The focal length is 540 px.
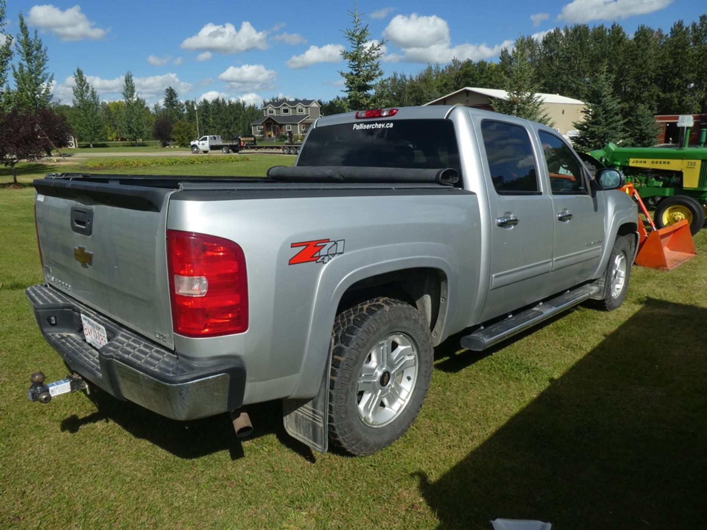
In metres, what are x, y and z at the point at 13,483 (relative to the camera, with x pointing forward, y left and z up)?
(2.87, 1.82, -1.17)

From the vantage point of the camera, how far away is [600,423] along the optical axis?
11.6 feet

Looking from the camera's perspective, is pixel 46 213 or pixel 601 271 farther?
pixel 601 271

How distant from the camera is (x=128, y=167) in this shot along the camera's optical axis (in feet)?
102

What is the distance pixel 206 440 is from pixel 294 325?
133 cm

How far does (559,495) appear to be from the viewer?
281 centimetres

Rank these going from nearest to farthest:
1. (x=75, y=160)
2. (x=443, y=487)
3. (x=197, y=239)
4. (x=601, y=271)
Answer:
(x=197, y=239), (x=443, y=487), (x=601, y=271), (x=75, y=160)

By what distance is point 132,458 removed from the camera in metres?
3.12

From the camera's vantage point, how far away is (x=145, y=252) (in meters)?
2.40

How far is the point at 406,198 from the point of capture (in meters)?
3.04

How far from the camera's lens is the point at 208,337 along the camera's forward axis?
228cm

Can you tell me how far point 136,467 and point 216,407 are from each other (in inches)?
42.7

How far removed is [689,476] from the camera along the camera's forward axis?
2.96 m

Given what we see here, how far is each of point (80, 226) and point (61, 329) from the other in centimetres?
72

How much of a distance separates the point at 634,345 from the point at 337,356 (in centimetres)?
330

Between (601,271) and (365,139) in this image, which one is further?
(601,271)

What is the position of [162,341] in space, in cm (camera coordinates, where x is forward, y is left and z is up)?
(244, 87, -35)

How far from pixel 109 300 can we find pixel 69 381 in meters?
0.55

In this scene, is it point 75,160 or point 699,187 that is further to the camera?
point 75,160

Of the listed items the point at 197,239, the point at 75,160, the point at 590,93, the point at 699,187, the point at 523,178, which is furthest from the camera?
the point at 75,160

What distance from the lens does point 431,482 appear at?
2918 millimetres

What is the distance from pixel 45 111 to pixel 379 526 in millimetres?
34972

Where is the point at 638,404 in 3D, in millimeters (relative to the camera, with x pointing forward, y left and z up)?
(3775, -2001, -981)
